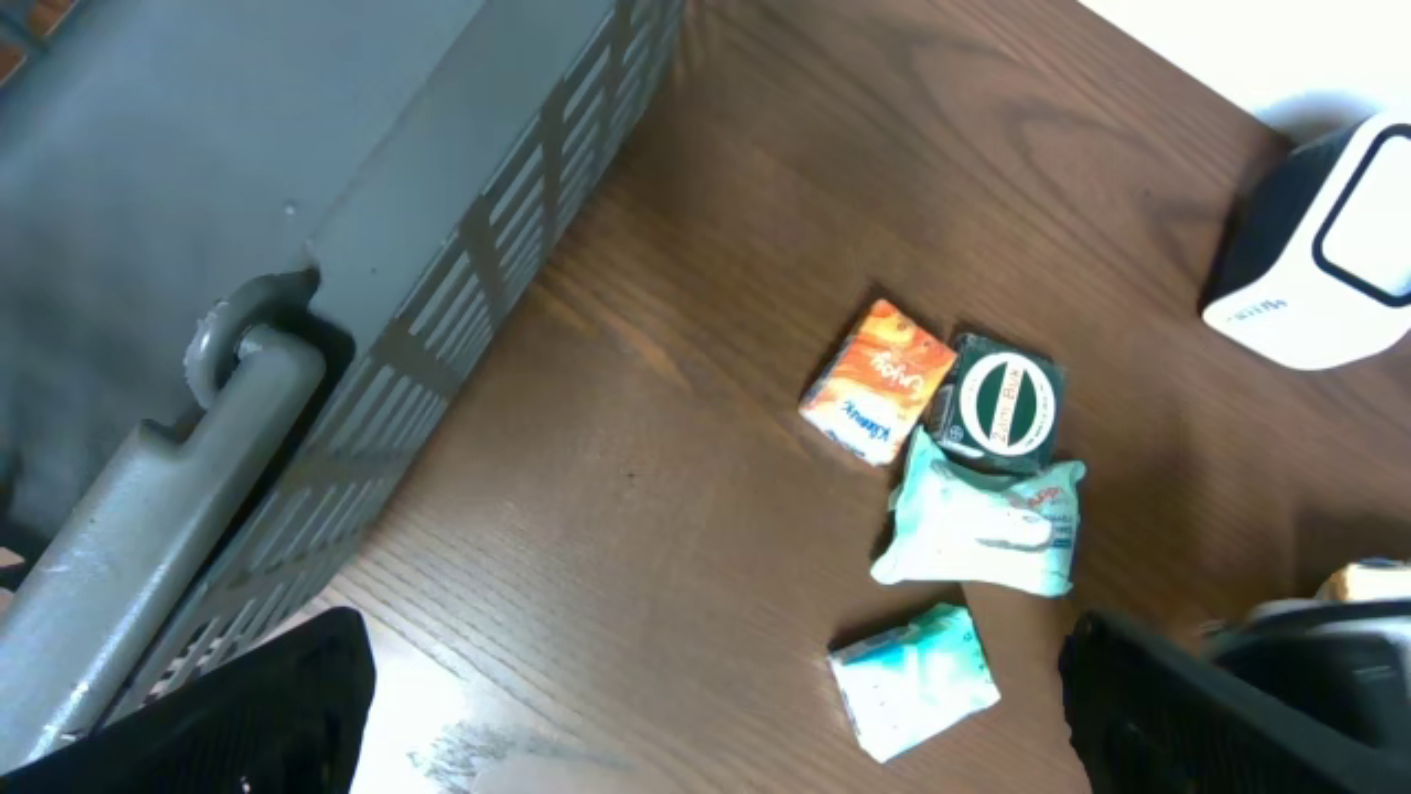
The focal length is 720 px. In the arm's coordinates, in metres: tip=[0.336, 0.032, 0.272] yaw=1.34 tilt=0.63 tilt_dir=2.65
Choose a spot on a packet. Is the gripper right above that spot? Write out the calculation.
Packet: pixel (986, 526)
Going straight down, the gripper lands at: (604, 544)
Offset right in the image ~ 0.192 m
Offset up in the image ~ 0.011 m
Image right, in the arm's axes = (cos(yaw), sin(yaw)) = (cos(1.34), sin(1.34)) = (0.229, 0.973)
Image up, in the arm's axes = (-sin(yaw), cos(yaw)) = (-0.973, 0.229)
Move = offset right * image right + offset up * image up = 0.192 * (0.229, 0.973) + 0.011 * (-0.973, 0.229) = (0.033, 0.189) m
Target = tip + move = (0.336, 0.032) + (0.033, 0.189) = (0.369, 0.221) m
Distance to move = sqrt(0.033**2 + 0.189**2) = 0.192 m
Lined up (within 0.02 m)? 0.192 >= 0.02, so no
